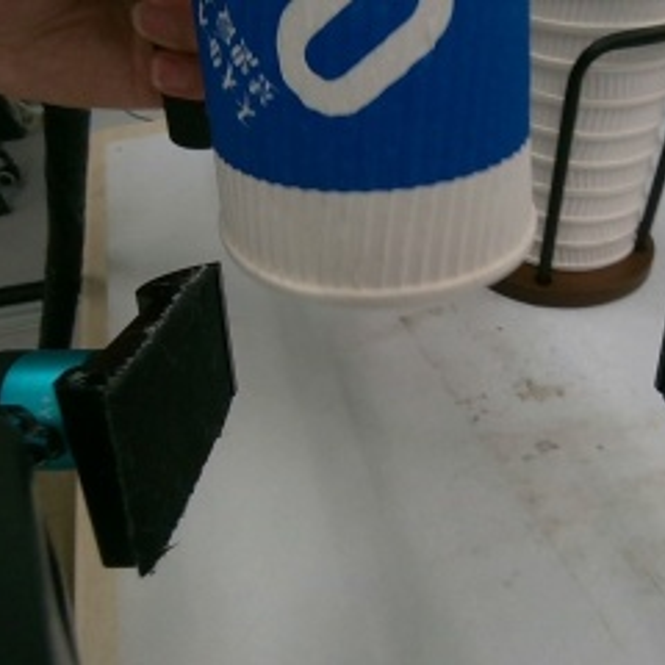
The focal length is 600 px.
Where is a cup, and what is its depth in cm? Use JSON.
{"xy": [367, 90], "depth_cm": 9.4}
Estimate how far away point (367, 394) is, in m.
0.26
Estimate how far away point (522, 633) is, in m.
0.18
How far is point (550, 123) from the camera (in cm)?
26.7
